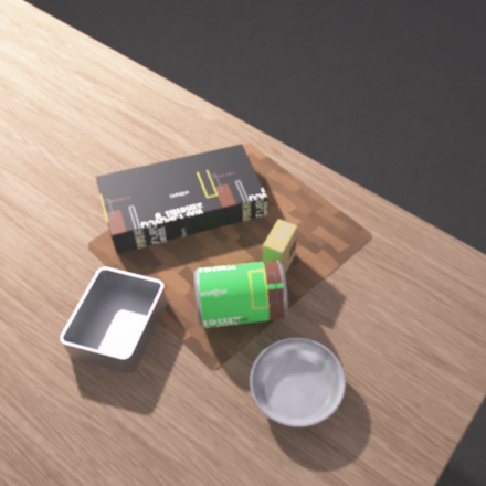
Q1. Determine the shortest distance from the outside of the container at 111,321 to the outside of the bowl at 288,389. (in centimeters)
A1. 13.8 centimeters

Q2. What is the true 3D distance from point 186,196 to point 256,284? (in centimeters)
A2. 20.0 centimeters

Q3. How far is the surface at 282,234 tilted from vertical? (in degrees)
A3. 90 degrees

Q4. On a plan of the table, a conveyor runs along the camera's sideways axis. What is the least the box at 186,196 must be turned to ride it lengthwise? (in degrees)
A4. 18 degrees

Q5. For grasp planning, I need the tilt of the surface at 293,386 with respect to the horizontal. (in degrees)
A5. 0 degrees

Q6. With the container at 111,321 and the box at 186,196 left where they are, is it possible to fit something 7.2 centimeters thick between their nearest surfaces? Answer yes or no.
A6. no

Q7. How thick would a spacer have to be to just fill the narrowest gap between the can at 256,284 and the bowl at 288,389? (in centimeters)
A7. 3.0 centimeters

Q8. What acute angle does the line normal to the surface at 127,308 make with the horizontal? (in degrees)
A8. 90 degrees

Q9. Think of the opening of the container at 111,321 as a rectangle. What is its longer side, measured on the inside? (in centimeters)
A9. 10.9 centimeters

